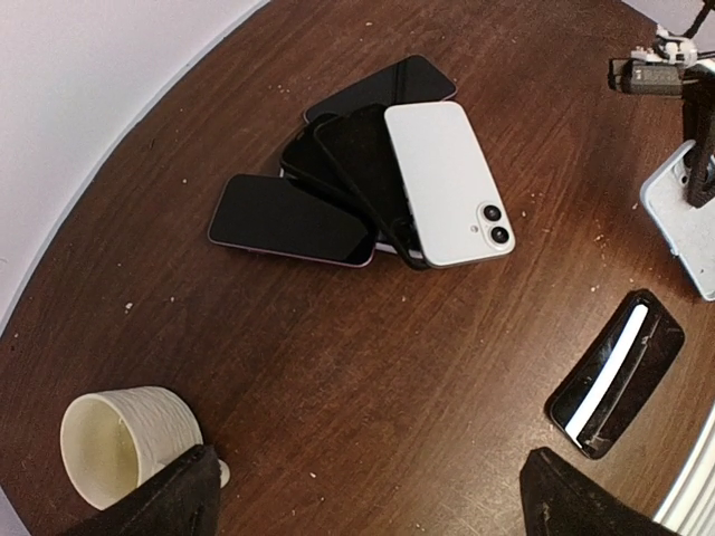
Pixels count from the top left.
Query: How far back from the lens is the spot at pixel (x=356, y=458)?
A: 272mm
B: 132mm
Result: A
Query: I'd like to know the distance between the spot at pixel (x=356, y=458) and the spot at pixel (x=496, y=269).
A: 371mm
B: 189mm
Result: B
Query: How much is the distance from the spot at pixel (x=561, y=476) to the spot at pixel (x=336, y=490)?
A: 165mm
B: 506mm
C: 240mm
D: 348mm
Result: C
Query: distance from the spot at pixel (x=429, y=104) to the spot at pixel (x=127, y=79)?
A: 362mm
B: 247mm
Result: A
Query: I want to know how far the spot at pixel (x=601, y=122) is from the camera.
A: 324mm
B: 151mm
Result: A
Query: Work out how much farther the spot at pixel (x=127, y=79) lies from the camera than the spot at pixel (x=496, y=269) does.
A: 27mm
B: 52mm
Result: B
Query: i need the depth for the spot at pixel (x=429, y=104)
A: 423mm
B: 609mm
C: 294mm
Result: C
